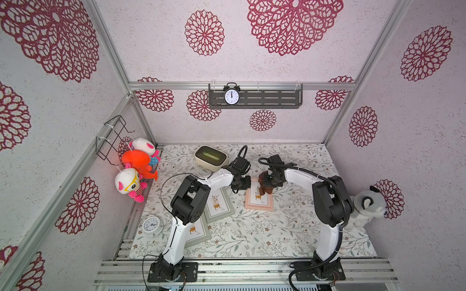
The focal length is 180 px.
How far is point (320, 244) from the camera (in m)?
0.643
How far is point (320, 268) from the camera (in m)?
0.662
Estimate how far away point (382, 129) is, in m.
0.819
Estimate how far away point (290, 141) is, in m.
1.273
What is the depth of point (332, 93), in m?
1.003
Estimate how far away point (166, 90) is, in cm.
98.4
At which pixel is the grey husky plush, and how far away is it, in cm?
(371, 204), 73.9 cm
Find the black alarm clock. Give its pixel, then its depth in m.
(231, 91), 0.907 m
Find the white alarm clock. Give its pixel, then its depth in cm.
(153, 225), 84.7 cm
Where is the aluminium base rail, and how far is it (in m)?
(371, 271), 0.771 m
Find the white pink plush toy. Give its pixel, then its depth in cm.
(143, 144), 95.8 cm
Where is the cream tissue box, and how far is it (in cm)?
(206, 158), 107.9 cm
